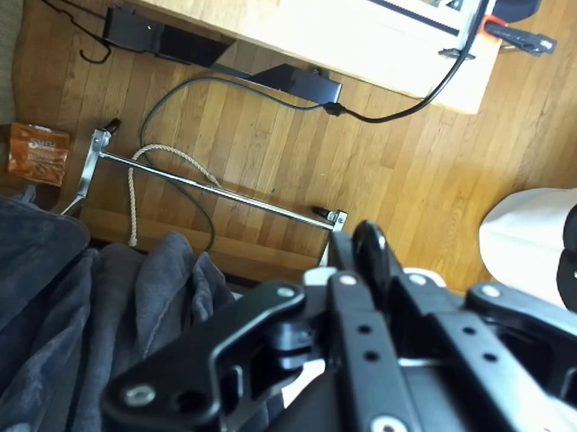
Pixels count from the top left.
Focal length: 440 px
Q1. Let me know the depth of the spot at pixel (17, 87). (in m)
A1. 1.117 metres

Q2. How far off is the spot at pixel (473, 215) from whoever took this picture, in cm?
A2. 156.3 centimetres

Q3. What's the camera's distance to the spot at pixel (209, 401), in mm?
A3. 85 millimetres

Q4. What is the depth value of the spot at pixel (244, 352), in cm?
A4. 10.6 centimetres

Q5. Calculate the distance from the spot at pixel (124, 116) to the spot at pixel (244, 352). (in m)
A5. 1.217 metres

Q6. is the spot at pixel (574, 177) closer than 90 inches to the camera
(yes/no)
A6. yes

